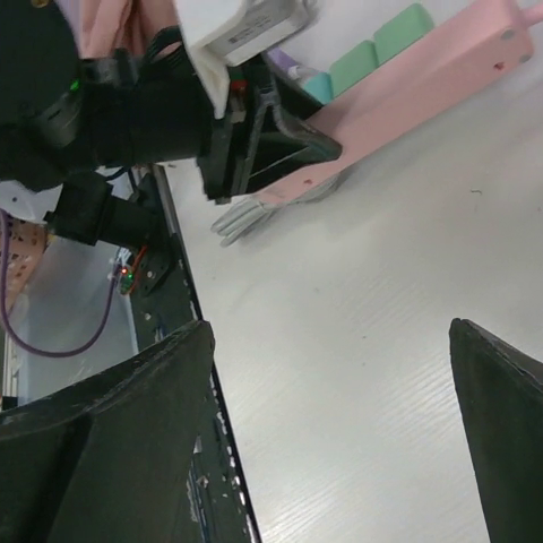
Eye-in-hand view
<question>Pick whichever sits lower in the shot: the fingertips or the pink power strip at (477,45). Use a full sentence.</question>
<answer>In the shot, the fingertips appear lower than the pink power strip at (477,45).</answer>
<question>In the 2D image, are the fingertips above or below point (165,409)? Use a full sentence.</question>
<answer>The fingertips appear above point (165,409) in the 2D image.</answer>
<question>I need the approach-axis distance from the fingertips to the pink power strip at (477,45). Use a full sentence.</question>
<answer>The forward offset of the pink power strip at (477,45) from the gripper's fingertips along the tool axis is 7.5 inches.</answer>
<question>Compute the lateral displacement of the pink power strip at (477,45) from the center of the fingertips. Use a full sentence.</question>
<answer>Taken left-right from the claw, the pink power strip at (477,45) is located 3.2 inches right.</answer>
